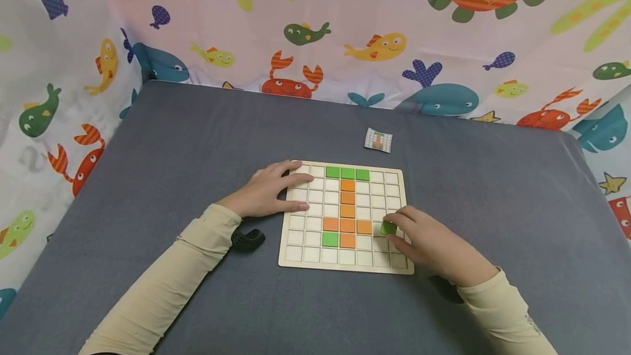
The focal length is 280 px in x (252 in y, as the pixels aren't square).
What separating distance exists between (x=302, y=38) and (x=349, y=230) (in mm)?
400

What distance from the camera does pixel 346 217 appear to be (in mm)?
490

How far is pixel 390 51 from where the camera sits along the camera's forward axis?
21.27 inches

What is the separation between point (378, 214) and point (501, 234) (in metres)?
0.23

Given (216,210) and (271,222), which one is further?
(271,222)

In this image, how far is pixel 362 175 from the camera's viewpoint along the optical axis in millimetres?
541

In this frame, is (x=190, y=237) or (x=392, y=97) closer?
(x=190, y=237)

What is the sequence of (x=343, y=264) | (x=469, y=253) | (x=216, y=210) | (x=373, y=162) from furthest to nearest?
1. (x=373, y=162)
2. (x=343, y=264)
3. (x=216, y=210)
4. (x=469, y=253)

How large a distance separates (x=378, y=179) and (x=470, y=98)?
29.1 cm

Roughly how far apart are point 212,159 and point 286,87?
0.802 ft

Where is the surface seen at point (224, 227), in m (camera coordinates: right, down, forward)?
(-0.129, 0.080, 0.399)

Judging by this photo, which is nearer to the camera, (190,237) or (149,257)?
(190,237)

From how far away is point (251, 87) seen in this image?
2.086 ft

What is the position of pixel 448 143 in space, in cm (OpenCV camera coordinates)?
(29.2, -8.2, 60.9)

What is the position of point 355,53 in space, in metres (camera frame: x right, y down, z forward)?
(0.078, -0.266, 0.542)

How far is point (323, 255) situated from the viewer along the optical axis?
0.45 metres

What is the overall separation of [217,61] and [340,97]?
0.897ft

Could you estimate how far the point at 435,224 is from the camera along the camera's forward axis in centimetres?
38.0

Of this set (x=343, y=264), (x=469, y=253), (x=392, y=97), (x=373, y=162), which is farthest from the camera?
(x=392, y=97)

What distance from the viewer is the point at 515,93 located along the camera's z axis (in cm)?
58.5

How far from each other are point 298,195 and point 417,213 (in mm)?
208

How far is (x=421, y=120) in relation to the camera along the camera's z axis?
64.5 centimetres

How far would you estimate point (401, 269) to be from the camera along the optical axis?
0.45 meters
